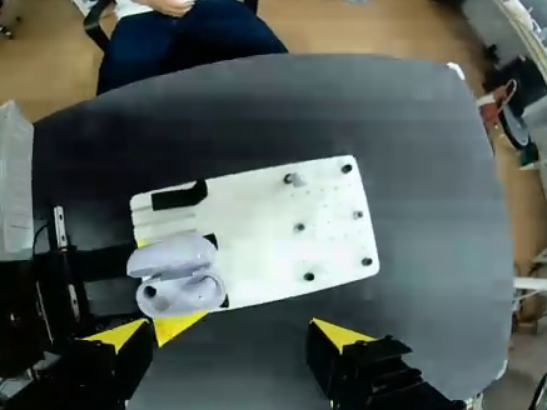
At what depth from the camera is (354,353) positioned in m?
0.077

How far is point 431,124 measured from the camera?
0.390 meters

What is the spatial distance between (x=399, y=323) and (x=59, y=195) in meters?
0.529

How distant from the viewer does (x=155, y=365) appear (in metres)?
0.271

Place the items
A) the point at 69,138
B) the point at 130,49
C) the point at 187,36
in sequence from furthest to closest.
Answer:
the point at 187,36 → the point at 130,49 → the point at 69,138

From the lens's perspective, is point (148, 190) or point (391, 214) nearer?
point (148, 190)

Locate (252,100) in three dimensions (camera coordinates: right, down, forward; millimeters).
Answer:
(-26, -147, 351)

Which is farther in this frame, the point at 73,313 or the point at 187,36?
the point at 187,36

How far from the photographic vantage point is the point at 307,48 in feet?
4.244

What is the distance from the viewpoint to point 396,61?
15.96 inches

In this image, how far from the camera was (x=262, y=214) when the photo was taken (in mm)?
317

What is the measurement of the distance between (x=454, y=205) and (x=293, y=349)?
34.1 centimetres

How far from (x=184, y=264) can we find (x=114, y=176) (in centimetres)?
26.0

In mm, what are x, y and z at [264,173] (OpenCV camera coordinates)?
(-10, -39, 326)

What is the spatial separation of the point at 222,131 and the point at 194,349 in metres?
0.283

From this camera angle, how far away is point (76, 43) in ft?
3.792

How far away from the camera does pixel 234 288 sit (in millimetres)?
298
